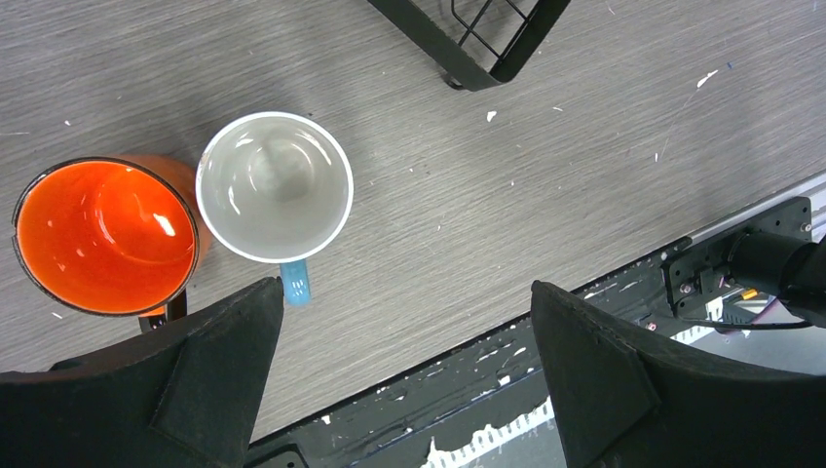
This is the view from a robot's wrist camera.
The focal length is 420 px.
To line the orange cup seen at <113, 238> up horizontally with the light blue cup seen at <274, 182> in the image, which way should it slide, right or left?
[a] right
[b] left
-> a
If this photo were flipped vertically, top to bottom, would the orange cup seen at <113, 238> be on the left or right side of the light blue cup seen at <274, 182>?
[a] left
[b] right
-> a
